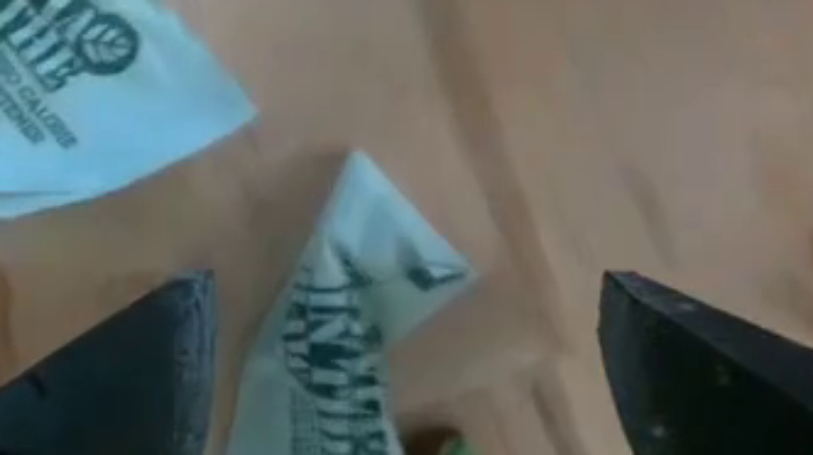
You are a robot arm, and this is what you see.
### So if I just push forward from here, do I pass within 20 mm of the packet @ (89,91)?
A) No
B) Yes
A

